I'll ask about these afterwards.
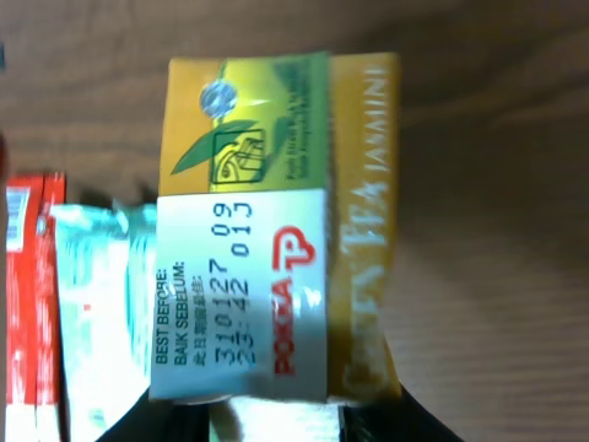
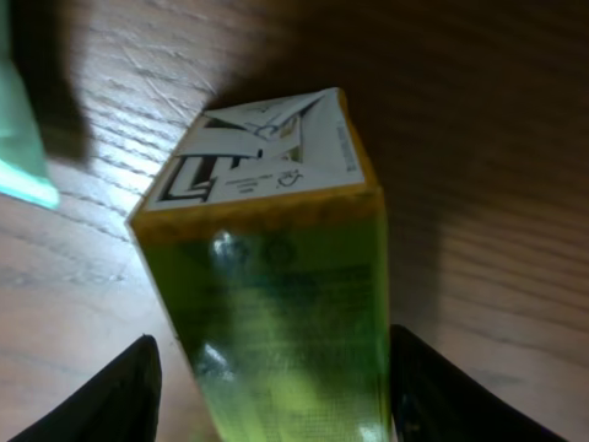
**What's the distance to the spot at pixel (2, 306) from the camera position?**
13.8 cm.

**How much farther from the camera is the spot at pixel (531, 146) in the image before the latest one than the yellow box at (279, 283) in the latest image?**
11.8 cm.

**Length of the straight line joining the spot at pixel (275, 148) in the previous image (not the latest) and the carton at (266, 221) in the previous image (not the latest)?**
1.1 cm.

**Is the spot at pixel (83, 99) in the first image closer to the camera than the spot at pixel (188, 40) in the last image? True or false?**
False.

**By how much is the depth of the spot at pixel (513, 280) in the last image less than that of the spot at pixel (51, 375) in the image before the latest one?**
5.6 cm.

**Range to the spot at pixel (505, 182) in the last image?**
12.0 cm.

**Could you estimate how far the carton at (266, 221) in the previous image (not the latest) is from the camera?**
5.8 cm.

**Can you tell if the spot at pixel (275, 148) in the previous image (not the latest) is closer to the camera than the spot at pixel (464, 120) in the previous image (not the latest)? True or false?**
True.

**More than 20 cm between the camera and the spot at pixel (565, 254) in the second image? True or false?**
False.

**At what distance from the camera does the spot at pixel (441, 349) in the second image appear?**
15.7 cm.

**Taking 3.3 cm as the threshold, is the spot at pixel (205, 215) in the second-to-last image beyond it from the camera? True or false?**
True.

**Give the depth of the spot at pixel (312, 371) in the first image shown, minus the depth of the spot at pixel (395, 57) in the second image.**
-4.3 cm.

